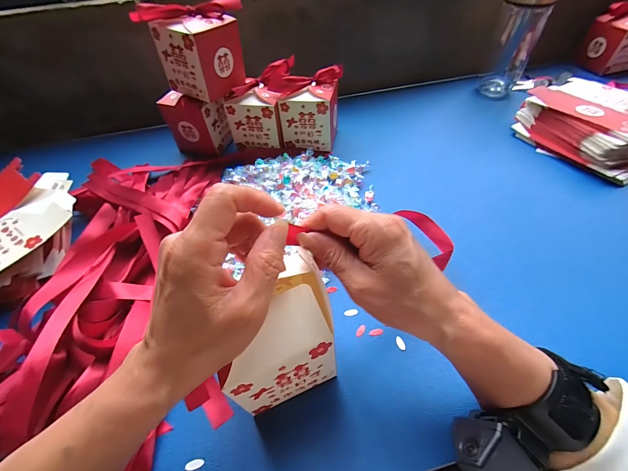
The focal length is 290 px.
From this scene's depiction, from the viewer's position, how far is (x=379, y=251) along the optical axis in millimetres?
177

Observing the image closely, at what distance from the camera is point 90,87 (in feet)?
1.670

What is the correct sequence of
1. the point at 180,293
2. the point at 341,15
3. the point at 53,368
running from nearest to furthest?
the point at 180,293
the point at 53,368
the point at 341,15

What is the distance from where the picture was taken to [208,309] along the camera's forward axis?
0.145m

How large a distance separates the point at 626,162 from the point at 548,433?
1.493 feet

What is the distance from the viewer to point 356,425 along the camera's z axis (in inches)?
9.38

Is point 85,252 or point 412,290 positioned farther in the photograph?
point 85,252

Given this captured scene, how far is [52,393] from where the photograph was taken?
0.245 meters

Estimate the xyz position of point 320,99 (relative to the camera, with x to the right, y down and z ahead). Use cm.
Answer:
(0.9, -20.2, 43.2)

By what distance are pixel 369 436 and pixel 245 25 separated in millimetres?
630

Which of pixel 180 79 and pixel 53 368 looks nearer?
pixel 53 368

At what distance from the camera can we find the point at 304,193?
1.257 feet

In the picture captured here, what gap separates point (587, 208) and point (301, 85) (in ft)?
1.539

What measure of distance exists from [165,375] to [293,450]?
0.139 m

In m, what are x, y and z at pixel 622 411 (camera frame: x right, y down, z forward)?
(0.198, 0.113, 0.187)

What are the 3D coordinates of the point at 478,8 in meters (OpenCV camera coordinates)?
(0.341, -0.468, 0.599)

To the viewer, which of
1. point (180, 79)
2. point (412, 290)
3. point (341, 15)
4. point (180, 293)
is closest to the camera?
point (180, 293)

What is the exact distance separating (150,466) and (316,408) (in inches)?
5.29

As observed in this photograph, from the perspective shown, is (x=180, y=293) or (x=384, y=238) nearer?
(x=180, y=293)

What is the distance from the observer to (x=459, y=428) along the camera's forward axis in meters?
0.190

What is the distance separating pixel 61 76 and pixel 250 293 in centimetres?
60.0

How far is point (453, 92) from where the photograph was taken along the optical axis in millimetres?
651

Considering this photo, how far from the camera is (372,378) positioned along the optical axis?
10.36 inches
